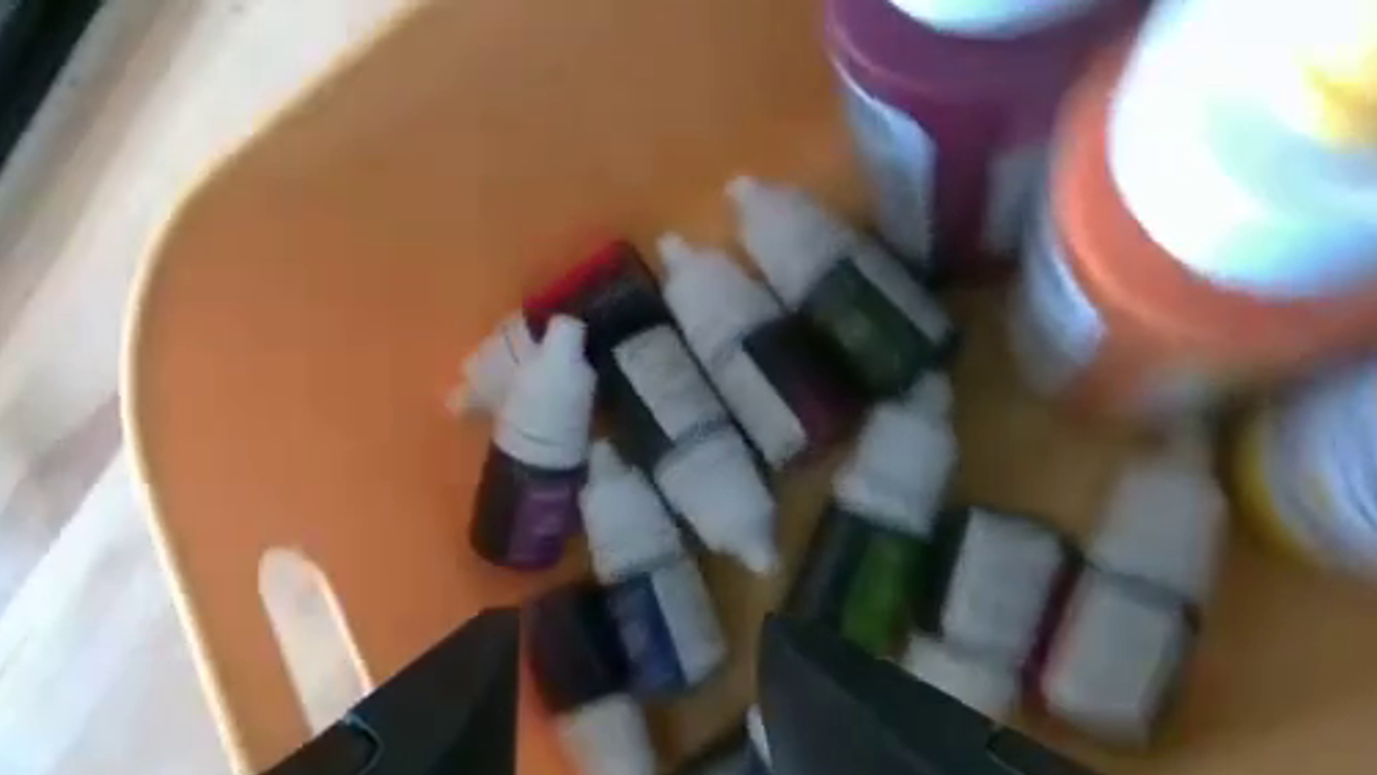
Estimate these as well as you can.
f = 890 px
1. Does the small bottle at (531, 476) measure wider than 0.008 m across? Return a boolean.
true
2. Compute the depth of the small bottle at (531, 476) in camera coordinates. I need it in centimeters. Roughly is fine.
The small bottle at (531, 476) sits about 17 cm away.
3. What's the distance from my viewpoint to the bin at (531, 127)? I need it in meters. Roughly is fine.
Estimated at 0.14 m.
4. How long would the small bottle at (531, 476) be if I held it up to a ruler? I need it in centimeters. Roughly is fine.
5 cm.
